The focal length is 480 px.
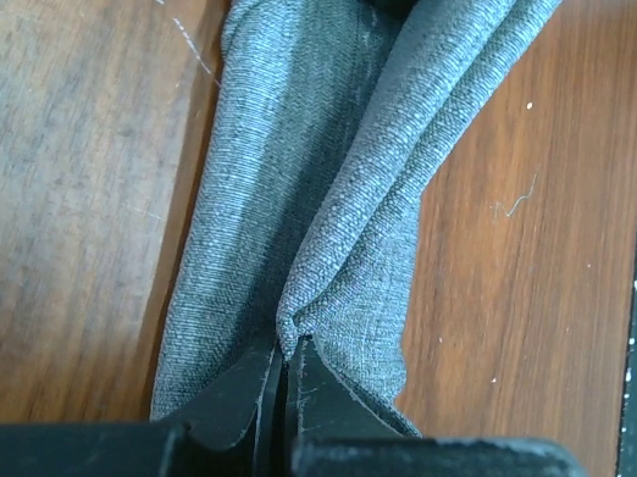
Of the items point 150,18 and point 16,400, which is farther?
point 150,18

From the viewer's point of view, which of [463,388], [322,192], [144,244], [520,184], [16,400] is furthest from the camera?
[520,184]

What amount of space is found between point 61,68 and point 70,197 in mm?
34

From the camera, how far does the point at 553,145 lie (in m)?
0.281

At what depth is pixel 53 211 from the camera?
121mm

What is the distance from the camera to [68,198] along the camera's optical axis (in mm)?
124

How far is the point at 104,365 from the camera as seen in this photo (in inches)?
4.96

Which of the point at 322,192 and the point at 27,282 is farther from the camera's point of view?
the point at 322,192

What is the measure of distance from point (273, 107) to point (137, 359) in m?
0.085

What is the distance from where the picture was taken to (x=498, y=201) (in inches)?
9.56

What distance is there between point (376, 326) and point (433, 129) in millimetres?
66

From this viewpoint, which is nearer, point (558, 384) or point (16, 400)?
point (16, 400)

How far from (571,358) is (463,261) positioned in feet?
0.391

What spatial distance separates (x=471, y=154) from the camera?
0.761 ft

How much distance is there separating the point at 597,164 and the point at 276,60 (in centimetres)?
25.9

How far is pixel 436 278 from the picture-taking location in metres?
0.210

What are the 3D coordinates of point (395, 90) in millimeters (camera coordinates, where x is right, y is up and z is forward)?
(20, 37, 122)

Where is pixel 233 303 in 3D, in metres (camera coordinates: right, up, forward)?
(-0.024, -0.018, 0.134)

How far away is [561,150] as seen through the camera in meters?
0.287

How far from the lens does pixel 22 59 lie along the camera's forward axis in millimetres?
120

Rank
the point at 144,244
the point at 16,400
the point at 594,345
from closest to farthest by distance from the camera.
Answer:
the point at 16,400, the point at 144,244, the point at 594,345

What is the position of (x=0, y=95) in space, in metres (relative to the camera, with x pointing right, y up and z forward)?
(-0.078, 0.035, 0.116)

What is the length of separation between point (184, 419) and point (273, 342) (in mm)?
49
